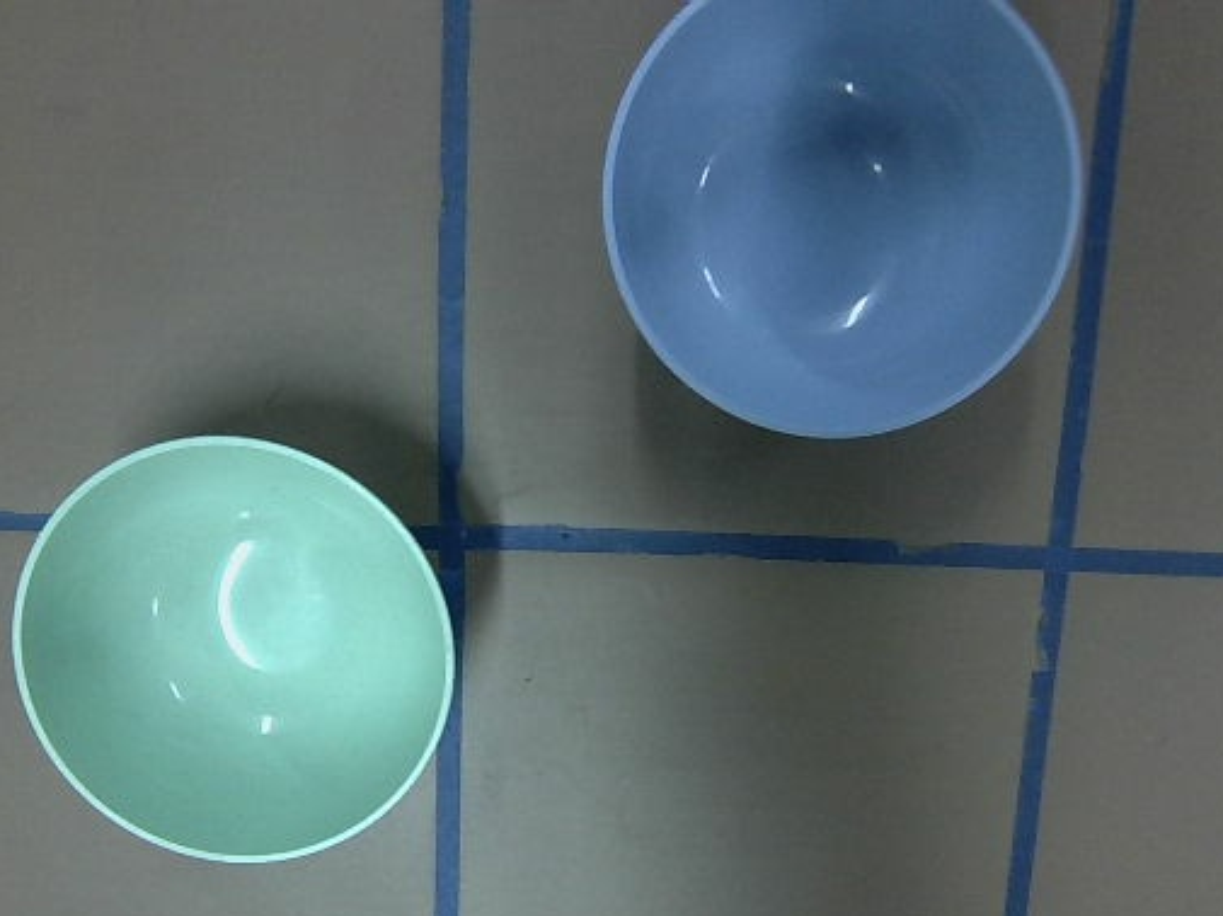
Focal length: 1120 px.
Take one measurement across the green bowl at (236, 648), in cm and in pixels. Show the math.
Actual size: about 15.0 cm
Opposite edges: (75, 491), (388, 805)
Size in the image = sqrt((388 - 75)^2 + (805 - 491)^2) = 443 px
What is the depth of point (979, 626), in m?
0.45
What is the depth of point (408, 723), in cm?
40.9
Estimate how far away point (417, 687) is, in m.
0.41
